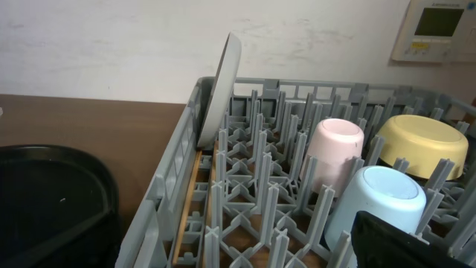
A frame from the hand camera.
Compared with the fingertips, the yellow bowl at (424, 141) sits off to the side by 0.246 m to the right.
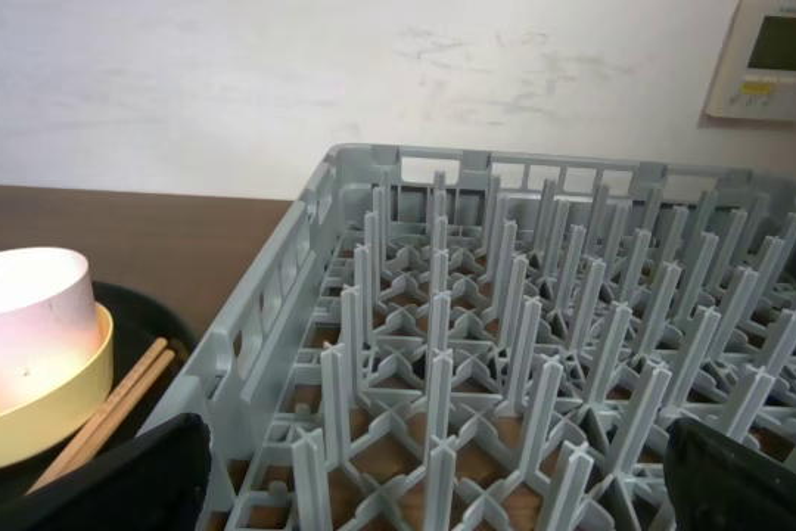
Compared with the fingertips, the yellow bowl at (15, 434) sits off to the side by 0.224 m to the left.
